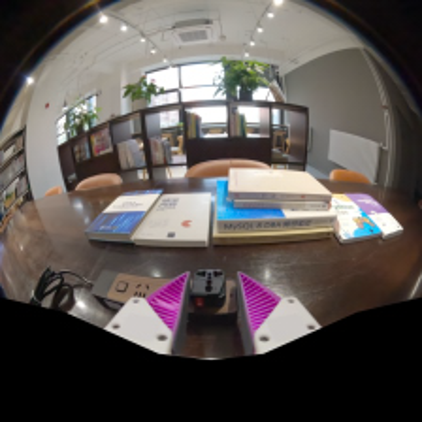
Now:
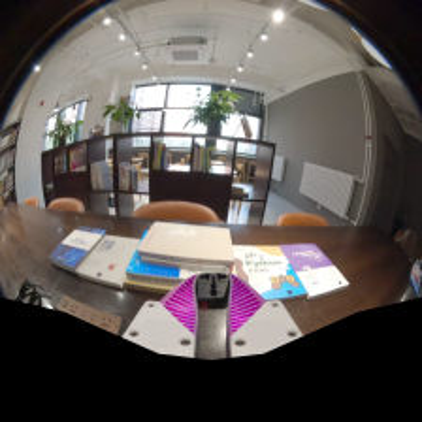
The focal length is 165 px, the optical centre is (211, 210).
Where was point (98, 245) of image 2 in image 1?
[157, 206]
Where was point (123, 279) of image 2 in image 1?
[208, 234]
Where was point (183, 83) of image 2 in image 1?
[195, 63]
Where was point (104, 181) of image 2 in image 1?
[135, 159]
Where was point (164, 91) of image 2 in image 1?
[177, 73]
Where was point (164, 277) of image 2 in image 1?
[270, 219]
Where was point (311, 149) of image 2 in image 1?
[335, 117]
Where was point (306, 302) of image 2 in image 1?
[381, 241]
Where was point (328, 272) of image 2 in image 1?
[388, 217]
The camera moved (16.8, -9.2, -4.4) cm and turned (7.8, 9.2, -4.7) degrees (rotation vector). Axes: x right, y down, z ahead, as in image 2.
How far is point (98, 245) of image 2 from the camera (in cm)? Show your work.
Same point in image 1: (157, 206)
Lens distortion: too large to triangulate
Depth by eye ≈ 46.4 cm
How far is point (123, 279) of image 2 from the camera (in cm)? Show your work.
Same point in image 1: (208, 234)
Lens distortion: too large to triangulate
Depth by eye ≈ 36.2 cm
